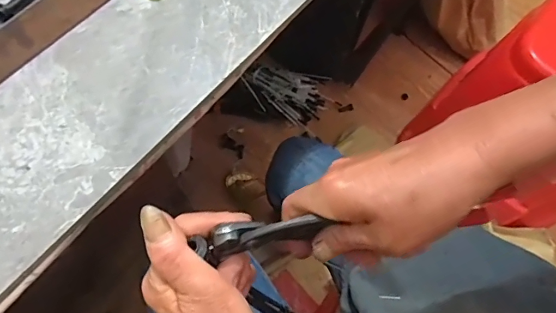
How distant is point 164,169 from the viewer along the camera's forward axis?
0.977 metres

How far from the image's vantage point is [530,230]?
1.118 meters

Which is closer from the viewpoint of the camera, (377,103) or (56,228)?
(56,228)

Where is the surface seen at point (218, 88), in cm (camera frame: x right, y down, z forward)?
(-5.8, -6.5, 40.8)

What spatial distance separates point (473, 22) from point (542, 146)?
1.154m

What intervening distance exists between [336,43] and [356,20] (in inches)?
4.11

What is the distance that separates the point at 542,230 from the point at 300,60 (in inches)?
29.14

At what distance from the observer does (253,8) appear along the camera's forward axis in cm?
42.7

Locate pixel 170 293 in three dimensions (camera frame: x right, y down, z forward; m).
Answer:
(-0.065, 0.082, 0.260)

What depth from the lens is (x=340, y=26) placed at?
0.973 m

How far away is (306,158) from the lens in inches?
25.57

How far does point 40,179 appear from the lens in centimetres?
35.5

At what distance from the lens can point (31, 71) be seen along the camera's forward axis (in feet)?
1.282

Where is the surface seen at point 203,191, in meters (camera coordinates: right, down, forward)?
(-0.200, 0.090, 1.147)

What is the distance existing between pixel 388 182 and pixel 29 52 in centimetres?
34.8

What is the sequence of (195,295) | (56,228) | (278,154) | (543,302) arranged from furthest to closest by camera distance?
1. (278,154)
2. (543,302)
3. (56,228)
4. (195,295)

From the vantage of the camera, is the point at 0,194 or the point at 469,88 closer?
the point at 0,194

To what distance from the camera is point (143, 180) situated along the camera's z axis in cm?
95.2

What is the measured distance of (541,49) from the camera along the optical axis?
108.1 centimetres

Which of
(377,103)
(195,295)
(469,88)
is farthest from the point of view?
(377,103)

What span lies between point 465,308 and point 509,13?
1251 mm

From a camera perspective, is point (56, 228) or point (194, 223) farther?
point (56, 228)

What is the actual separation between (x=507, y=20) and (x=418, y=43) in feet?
0.912
